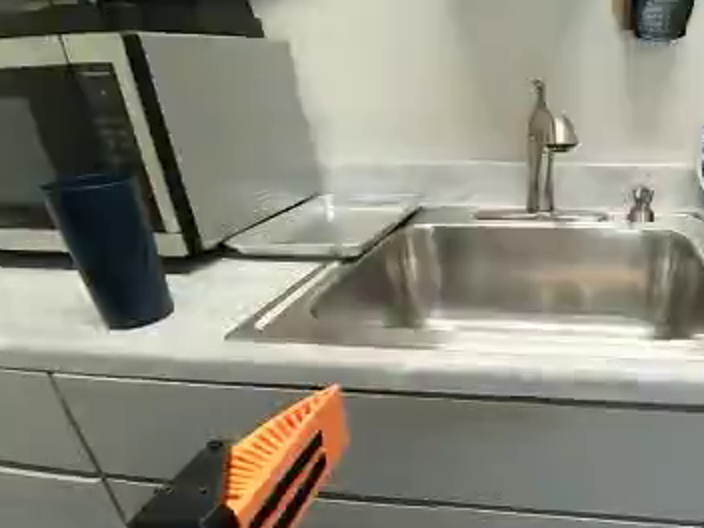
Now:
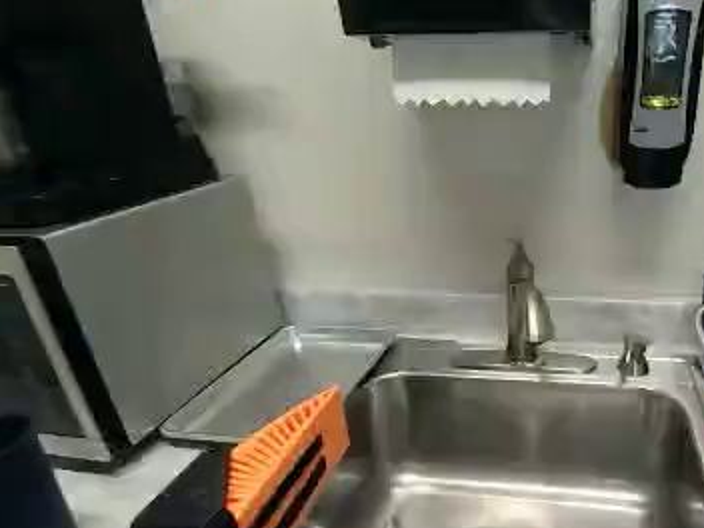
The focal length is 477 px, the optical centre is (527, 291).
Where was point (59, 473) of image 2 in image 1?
hidden
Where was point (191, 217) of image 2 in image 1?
[247, 60]
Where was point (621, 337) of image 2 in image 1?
[628, 192]
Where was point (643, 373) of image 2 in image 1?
[649, 220]
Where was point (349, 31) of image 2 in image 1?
out of view
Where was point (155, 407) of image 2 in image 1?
[220, 221]
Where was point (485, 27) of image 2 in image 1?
out of view
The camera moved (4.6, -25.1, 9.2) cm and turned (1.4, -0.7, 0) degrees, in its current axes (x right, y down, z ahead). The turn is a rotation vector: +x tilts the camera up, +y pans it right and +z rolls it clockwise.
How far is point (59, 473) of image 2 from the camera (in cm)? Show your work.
Same point in image 1: hidden, so can't triangulate
Estimated depth ≈ 62.0 cm
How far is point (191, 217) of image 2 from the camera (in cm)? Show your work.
Same point in image 1: (247, 60)
Lens distortion: small
Without the rotation = (247, 60) rotated by (-1.4, 0.7, 0) degrees = (258, 76)
Disparity in y = 76 − 217 = -141 px
Pixels from centre = 76 − 291 = -215 px
Depth = (focal length × move down − pixels from centre × move ahead) ÷ disparity = (477 × (-25.1) − (-215) × 9.2) ÷ (-141) = (-11972.7 − (-1978)) ÷ (-141) = -9994.7 ÷ (-141) = 70.9 cm
